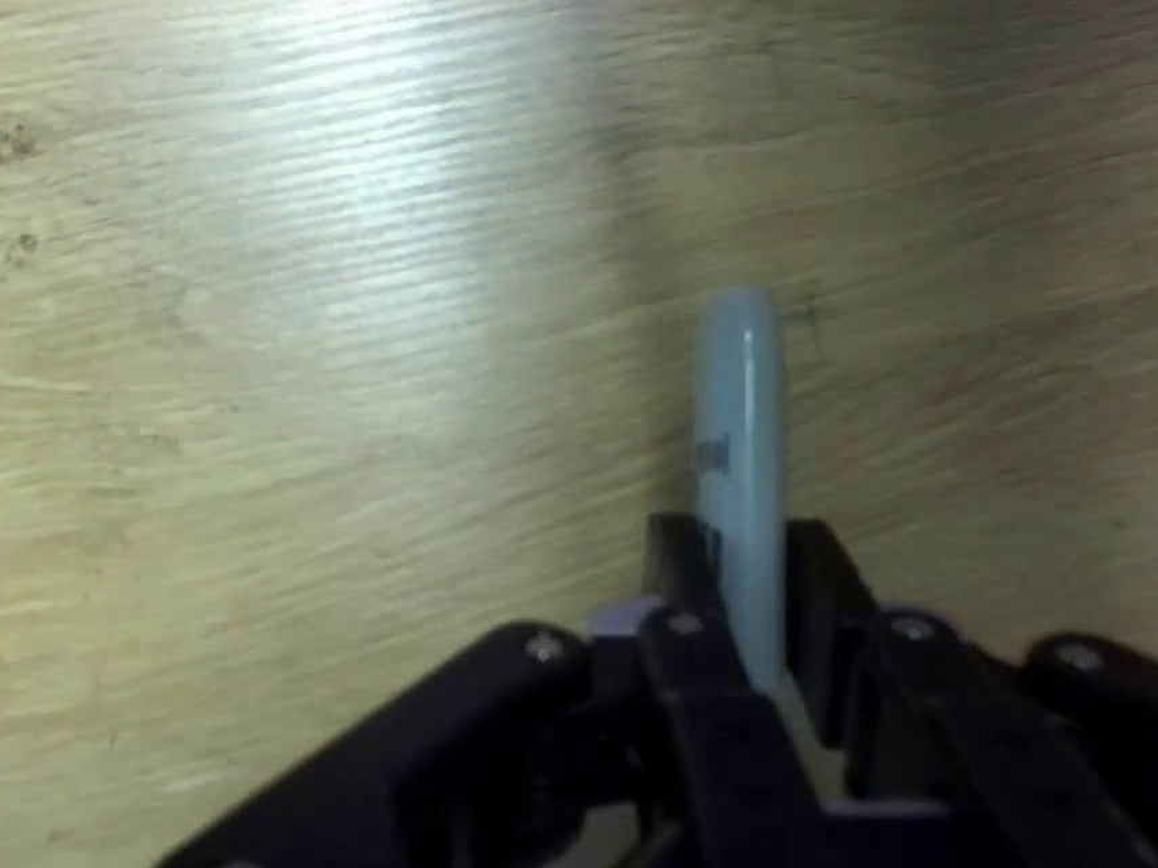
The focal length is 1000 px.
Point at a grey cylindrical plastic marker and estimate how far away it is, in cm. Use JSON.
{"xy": [740, 382], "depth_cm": 17.2}
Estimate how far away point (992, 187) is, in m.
0.26
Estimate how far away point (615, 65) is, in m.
0.25
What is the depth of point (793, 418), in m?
0.25
